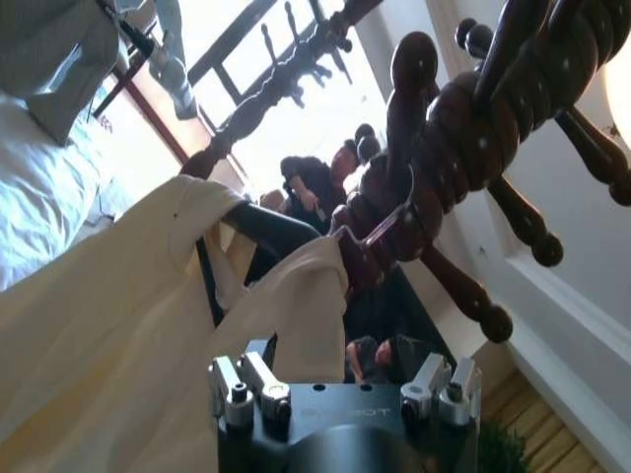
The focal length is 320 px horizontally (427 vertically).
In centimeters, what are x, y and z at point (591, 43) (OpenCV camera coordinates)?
(25.1, -13.9, 29.6)

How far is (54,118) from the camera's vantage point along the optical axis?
1063 millimetres

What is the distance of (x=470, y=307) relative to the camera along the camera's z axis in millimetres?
321

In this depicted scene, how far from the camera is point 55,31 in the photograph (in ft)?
3.331

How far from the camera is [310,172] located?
7.223 feet

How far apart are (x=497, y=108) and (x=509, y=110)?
1.3 centimetres

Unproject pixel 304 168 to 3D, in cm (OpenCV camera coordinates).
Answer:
(-11.1, -39.0, 221.1)

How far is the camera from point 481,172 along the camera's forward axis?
0.304 meters

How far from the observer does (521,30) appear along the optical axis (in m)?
0.237

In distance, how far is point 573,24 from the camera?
295 mm

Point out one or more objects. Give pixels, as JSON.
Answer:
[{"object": "hanger", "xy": [271, 229]}, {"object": "wooden coat stand", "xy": [434, 128]}]

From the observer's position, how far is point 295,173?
2.179 metres
